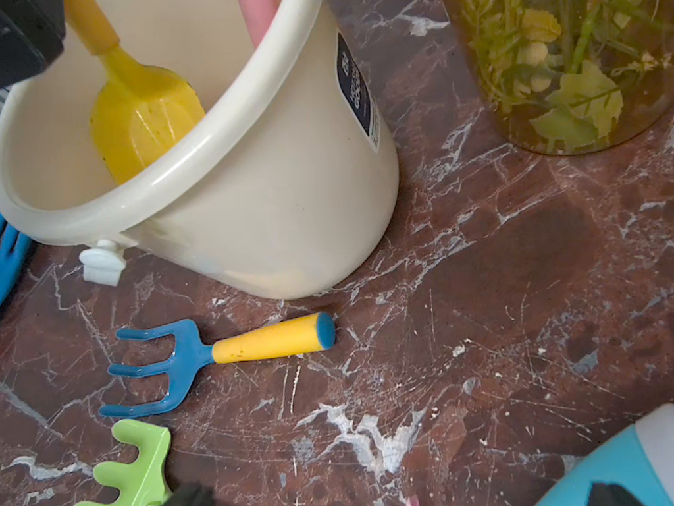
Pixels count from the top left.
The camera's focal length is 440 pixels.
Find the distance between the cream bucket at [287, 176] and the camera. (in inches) 9.4 in
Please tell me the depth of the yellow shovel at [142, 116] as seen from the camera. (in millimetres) 274 mm
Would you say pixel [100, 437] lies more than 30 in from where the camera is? no
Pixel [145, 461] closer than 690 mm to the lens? yes
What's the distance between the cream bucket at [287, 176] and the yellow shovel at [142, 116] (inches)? 3.9 in
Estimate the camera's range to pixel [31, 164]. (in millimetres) 291 mm
